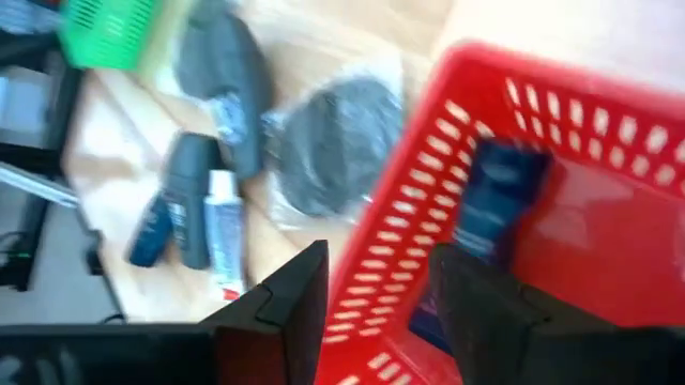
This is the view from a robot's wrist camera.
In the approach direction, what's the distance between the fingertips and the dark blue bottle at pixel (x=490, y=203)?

2.7 cm

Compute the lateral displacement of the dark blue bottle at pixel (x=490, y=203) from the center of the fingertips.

4.5 cm right

